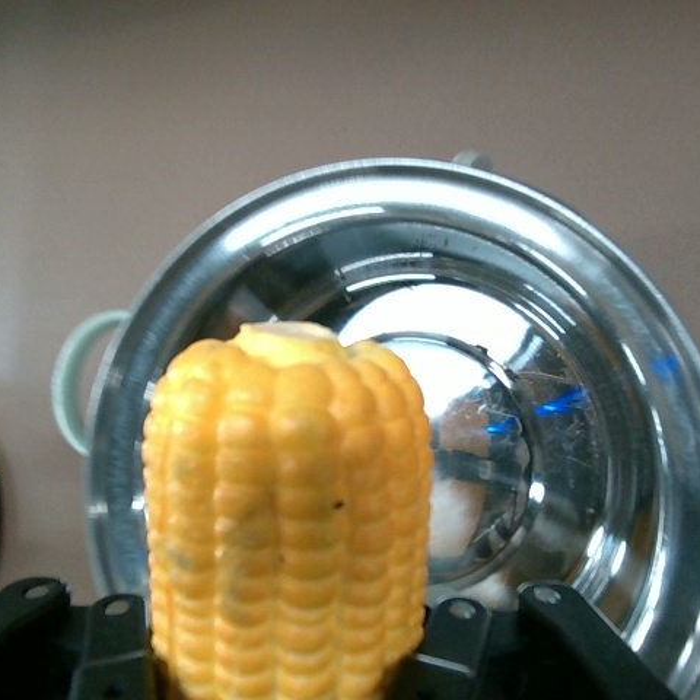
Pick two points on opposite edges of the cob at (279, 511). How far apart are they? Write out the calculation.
Physical size ≈ 4.4 cm
Opposite edges: (148, 511), (428, 511)
Apparent size = 428 - 148 = 280 px
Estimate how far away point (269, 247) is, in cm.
22.9
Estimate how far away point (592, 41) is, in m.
0.322
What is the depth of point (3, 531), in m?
0.419
